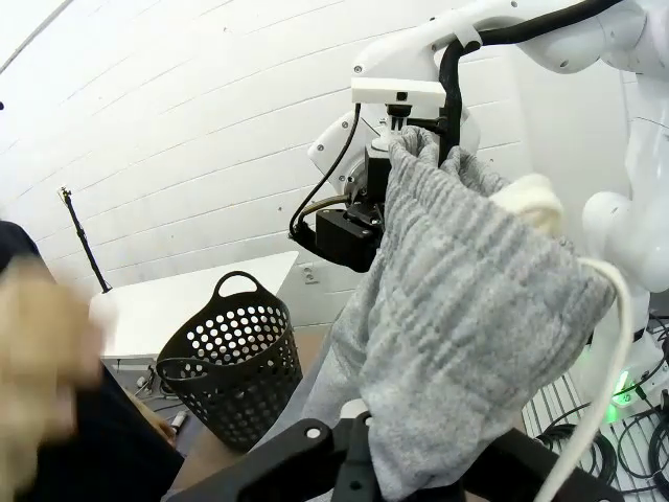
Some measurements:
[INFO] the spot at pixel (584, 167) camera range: 1459 mm
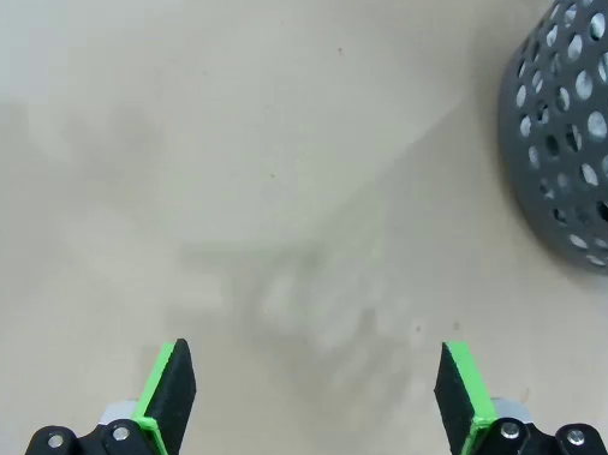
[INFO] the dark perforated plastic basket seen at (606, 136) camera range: 165 mm
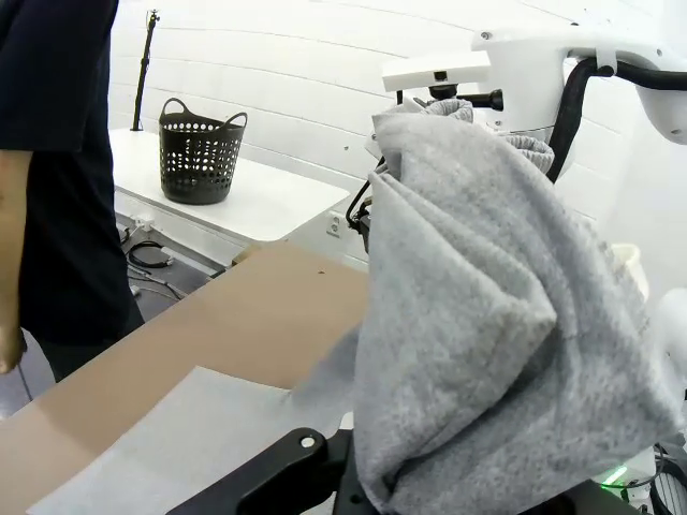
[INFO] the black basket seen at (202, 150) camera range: 862 mm
